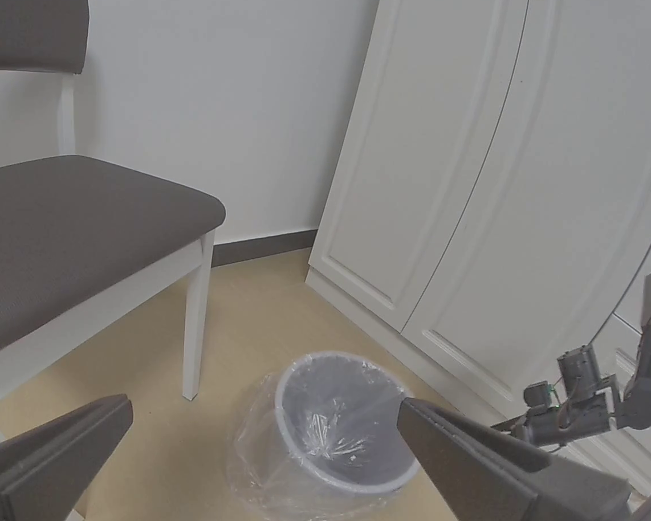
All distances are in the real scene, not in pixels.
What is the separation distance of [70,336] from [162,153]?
0.622 metres

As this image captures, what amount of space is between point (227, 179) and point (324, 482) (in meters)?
0.817

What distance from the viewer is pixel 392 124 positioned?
0.750 meters

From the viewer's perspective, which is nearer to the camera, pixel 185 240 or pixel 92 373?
pixel 185 240

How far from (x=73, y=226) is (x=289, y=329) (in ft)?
2.281

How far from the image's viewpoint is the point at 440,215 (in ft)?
2.367

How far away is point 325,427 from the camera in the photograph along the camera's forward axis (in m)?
0.461

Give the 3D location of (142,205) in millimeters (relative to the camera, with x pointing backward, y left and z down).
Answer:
(-293, 209, -65)

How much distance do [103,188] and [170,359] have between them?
462 millimetres

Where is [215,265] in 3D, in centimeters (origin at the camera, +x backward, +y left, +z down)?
(-99.5, 38.7, 1.8)

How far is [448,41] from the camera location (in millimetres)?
602

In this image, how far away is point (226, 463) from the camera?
458 mm

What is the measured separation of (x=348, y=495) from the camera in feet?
0.929

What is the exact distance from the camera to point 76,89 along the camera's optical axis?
428 millimetres

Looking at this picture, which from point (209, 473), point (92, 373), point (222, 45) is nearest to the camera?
point (209, 473)

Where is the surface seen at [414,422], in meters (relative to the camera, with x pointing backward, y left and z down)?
(-0.083, -0.028, 0.049)

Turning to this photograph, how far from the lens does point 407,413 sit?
88mm

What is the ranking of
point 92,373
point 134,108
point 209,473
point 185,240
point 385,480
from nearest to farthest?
point 185,240 → point 385,480 → point 209,473 → point 92,373 → point 134,108

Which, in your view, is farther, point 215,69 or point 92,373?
point 215,69

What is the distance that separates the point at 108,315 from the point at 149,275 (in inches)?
2.55

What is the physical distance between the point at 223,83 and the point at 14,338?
2.563ft

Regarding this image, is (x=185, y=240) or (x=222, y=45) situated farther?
(x=222, y=45)

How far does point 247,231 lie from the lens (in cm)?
102.7
